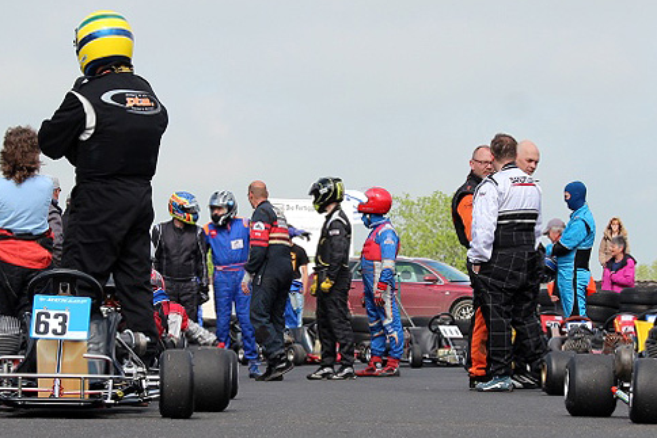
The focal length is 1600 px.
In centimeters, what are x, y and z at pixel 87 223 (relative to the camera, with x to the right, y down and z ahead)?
(-130, 2, 867)

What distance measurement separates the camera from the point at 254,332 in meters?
15.0

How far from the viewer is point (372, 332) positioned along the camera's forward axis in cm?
1561

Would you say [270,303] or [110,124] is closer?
[110,124]

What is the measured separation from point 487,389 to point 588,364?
337 centimetres

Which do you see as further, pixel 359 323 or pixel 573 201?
pixel 359 323

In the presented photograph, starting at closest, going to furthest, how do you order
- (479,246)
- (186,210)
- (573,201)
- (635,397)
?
(635,397) < (479,246) < (573,201) < (186,210)

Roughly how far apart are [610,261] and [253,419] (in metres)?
9.77

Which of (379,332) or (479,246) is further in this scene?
(379,332)

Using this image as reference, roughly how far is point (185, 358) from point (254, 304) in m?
6.84

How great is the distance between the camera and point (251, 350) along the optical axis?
16300mm

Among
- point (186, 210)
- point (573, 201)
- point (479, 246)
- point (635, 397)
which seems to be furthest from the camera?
point (186, 210)

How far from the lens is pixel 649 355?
8.69 m

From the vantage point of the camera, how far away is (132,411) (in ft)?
29.5

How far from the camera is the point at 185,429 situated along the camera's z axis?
24.1 feet

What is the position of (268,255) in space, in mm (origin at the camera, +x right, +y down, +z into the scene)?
(-570, 347, 15116)

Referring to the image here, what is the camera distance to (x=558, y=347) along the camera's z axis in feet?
43.8

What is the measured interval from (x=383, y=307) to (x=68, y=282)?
7.10 m

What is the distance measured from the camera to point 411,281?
88.9 feet

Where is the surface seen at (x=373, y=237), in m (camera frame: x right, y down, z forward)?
(0.43, 0.18, 15.20)

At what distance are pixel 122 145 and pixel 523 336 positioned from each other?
177 inches

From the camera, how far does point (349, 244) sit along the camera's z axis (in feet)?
48.1

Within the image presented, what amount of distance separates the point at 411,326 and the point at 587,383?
10002 mm
